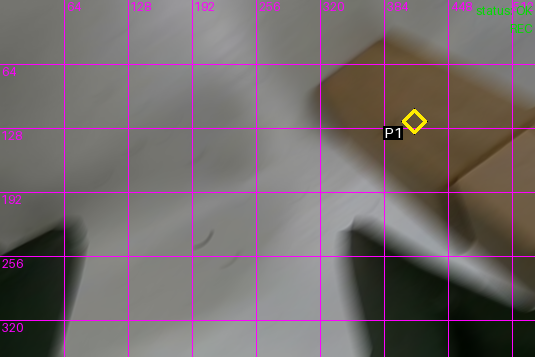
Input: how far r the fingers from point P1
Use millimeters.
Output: 66mm.
